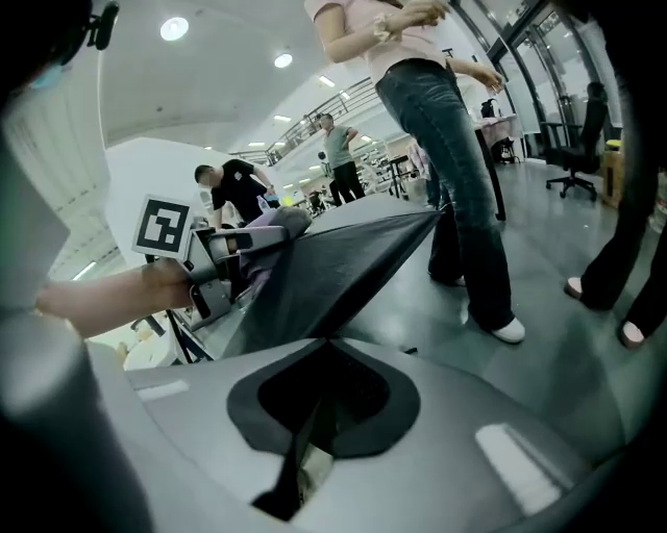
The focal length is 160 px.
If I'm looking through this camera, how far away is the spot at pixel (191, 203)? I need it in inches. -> It's 92.1 inches away.
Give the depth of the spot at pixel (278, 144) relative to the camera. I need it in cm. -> The depth is 565.4 centimeters.
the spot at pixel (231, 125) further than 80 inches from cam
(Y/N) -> Y
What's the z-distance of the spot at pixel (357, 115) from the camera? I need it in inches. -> I'd say 150.6 inches.
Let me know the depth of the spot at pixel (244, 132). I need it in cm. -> About 580.5 centimeters from the camera.
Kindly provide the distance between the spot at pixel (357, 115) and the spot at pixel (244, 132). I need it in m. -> They're about 5.653 meters apart.
